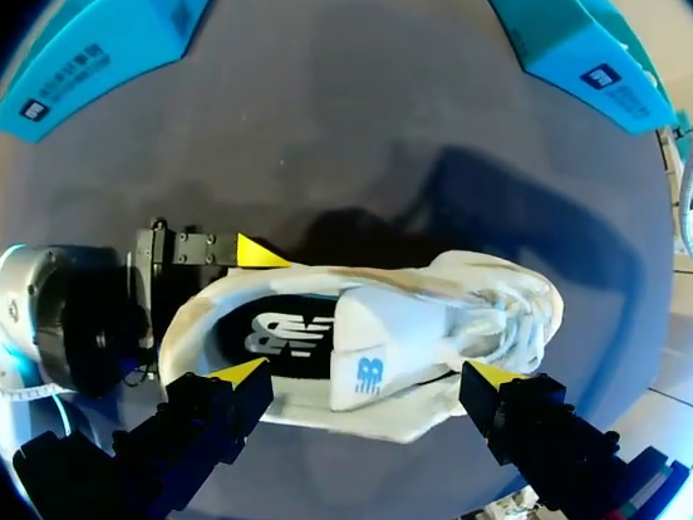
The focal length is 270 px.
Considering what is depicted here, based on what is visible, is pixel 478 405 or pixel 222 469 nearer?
pixel 478 405

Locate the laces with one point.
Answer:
[509, 315]

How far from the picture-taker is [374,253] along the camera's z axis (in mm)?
209

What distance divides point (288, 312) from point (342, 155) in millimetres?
129

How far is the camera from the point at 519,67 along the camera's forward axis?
21.6 cm

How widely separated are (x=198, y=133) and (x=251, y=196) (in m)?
0.086

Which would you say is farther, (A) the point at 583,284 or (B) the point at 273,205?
(A) the point at 583,284

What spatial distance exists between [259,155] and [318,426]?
0.198 metres

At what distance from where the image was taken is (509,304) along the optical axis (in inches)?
5.72

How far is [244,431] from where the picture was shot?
76 mm

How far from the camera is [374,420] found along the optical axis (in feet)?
0.381

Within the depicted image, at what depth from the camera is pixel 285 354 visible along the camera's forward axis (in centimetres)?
16.4

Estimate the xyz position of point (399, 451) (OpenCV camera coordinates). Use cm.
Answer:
(5.1, 19.7, 21.6)

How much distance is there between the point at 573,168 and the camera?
0.226 meters

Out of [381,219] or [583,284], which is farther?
[583,284]

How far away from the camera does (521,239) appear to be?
0.724ft

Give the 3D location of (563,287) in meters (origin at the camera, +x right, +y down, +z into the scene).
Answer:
(0.248, 0.030, 0.228)

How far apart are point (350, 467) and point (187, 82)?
430 mm

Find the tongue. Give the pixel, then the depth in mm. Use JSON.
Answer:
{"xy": [381, 342], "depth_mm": 124}
